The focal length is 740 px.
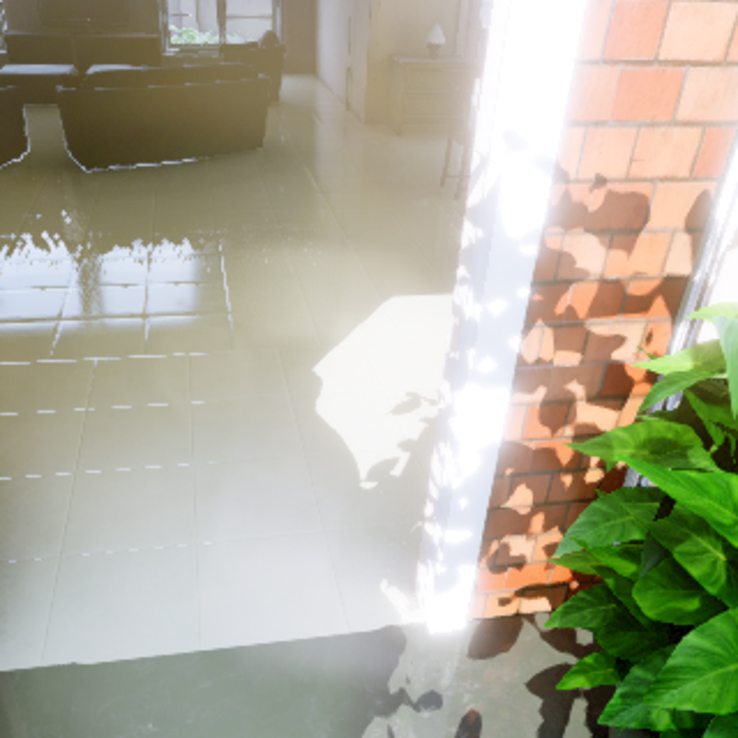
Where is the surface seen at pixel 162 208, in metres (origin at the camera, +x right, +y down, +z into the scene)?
(-1.76, -1.33, 6.31)

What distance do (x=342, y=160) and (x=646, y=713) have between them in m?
7.25

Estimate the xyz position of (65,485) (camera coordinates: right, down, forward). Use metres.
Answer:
(-1.28, 0.50, 3.02)

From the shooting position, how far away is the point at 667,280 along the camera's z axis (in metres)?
2.02

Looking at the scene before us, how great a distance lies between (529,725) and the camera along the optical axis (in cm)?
217

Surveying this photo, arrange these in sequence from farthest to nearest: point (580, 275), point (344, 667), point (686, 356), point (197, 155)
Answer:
point (197, 155), point (344, 667), point (580, 275), point (686, 356)

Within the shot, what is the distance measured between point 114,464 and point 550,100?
2349mm

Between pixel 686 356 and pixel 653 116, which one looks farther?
pixel 653 116

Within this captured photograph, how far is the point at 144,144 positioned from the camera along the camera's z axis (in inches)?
282

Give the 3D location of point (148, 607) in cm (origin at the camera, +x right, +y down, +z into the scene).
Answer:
(-77, 84, 247)

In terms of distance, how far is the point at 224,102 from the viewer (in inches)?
295

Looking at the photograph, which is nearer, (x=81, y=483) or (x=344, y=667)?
(x=344, y=667)

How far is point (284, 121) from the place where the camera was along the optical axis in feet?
31.6

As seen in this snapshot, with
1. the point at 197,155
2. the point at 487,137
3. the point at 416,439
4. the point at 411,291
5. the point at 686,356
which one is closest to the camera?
the point at 686,356

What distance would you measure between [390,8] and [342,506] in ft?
25.3

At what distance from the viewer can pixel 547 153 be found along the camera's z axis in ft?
5.68

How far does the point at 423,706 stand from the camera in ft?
7.22

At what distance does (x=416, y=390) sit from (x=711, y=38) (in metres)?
2.37

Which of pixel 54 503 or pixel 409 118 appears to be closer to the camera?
pixel 54 503

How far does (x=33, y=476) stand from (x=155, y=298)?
1883 millimetres

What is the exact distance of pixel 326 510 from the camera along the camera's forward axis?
2.99 m

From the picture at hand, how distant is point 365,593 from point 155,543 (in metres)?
0.83

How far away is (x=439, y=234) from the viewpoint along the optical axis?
20.0 ft
